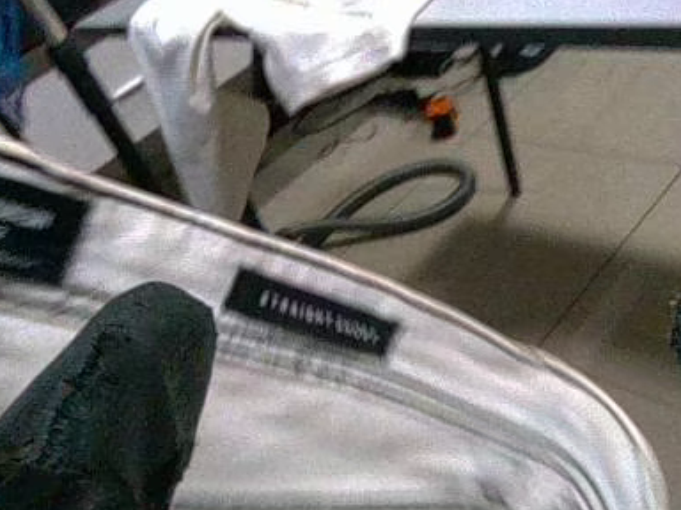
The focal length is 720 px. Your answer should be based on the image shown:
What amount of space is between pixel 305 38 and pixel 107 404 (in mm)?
529

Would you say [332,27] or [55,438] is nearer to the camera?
[55,438]

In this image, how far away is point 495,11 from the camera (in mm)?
467

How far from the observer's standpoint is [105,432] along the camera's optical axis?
0.236 ft

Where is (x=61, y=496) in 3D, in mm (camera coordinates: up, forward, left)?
(-22, 66, 25)

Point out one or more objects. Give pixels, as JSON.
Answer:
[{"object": "white garment", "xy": [421, 507]}]

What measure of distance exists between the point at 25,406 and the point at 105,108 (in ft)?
2.654

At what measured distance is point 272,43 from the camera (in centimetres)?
60.4

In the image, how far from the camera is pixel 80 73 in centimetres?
82.7

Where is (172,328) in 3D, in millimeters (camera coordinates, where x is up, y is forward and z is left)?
(-9, 89, 20)

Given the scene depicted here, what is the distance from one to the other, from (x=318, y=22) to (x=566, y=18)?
8.61 inches

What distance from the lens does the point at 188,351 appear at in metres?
0.090

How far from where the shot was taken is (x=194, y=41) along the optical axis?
2.345ft

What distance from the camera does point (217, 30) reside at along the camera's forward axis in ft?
2.329

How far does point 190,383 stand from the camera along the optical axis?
9.0 centimetres

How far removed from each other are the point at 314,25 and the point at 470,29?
5.97 inches

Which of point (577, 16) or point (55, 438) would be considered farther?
point (577, 16)

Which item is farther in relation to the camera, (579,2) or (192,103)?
(192,103)
